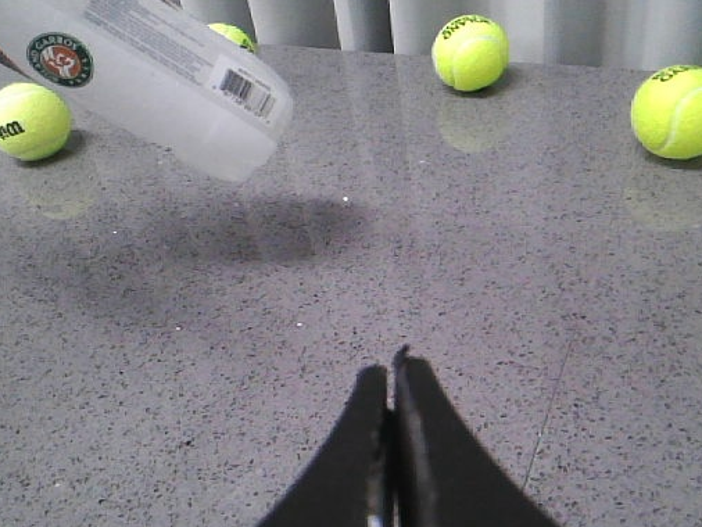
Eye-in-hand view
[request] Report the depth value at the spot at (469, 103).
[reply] It's 0.606 metres away.
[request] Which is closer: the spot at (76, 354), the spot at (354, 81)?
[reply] The spot at (76, 354) is closest.
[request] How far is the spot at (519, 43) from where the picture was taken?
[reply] Around 0.660 metres.
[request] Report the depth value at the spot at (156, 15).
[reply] Depth: 0.342 metres.
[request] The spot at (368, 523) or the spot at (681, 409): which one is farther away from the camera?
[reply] My answer is the spot at (681, 409).
